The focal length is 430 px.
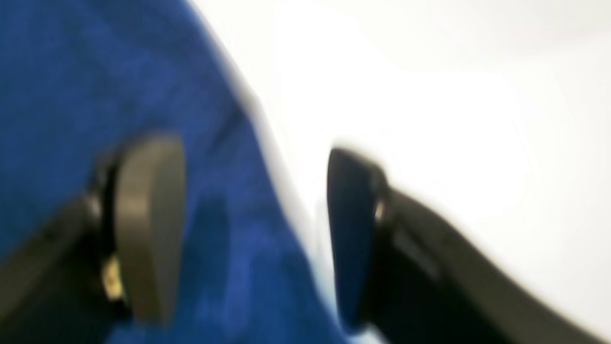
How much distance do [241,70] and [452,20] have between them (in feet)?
0.294

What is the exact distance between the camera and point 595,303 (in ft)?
0.637

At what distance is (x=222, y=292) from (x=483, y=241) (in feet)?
0.365

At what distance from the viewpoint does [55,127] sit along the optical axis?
17.0 cm

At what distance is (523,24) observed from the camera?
196mm

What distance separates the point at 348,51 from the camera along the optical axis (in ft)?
0.614

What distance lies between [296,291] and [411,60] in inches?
4.21

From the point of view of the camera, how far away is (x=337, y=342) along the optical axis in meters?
0.178

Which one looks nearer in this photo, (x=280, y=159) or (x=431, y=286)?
(x=431, y=286)

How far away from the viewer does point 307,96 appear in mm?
184

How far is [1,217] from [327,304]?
140 millimetres

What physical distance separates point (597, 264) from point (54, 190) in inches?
9.04

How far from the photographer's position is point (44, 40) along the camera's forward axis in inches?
6.75

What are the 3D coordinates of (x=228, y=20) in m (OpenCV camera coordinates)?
(-0.033, -0.062, 0.182)

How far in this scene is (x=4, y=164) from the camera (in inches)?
6.54

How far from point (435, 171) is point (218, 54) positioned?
0.336 feet

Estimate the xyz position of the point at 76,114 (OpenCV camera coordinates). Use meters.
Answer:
(-0.095, -0.024, 0.171)

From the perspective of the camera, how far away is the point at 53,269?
66 millimetres

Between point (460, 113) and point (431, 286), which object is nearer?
point (431, 286)

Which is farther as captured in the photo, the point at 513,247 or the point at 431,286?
the point at 513,247

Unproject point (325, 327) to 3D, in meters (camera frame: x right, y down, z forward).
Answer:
(0.008, 0.065, 0.178)
